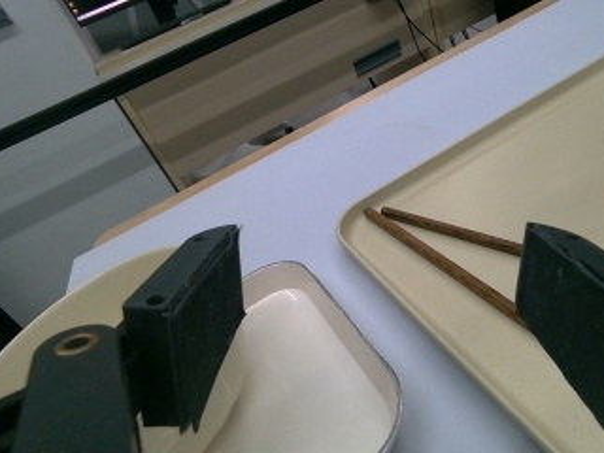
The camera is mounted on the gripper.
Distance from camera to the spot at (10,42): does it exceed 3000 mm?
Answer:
no
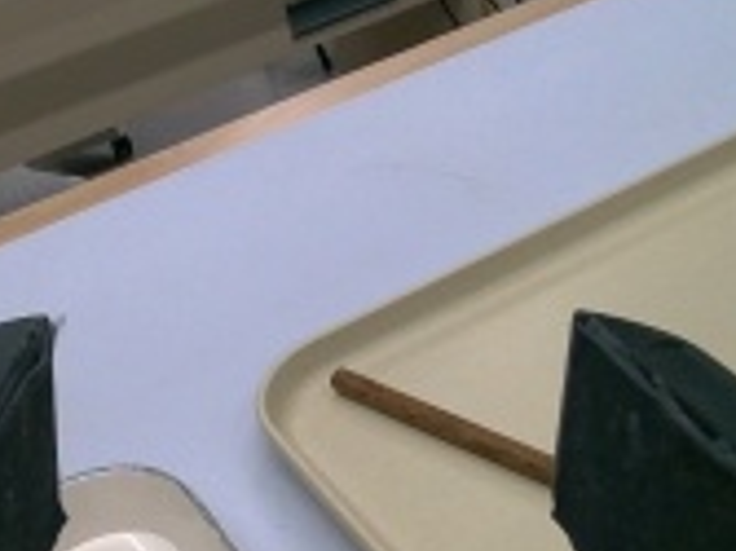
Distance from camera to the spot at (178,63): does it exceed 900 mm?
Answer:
yes
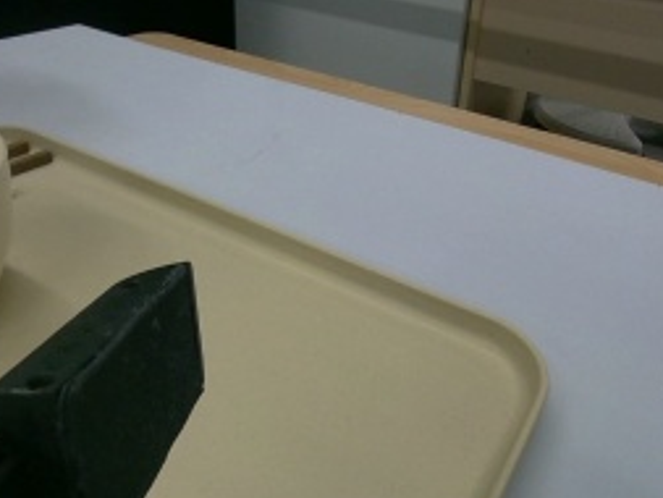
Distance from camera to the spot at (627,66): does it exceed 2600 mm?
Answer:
no
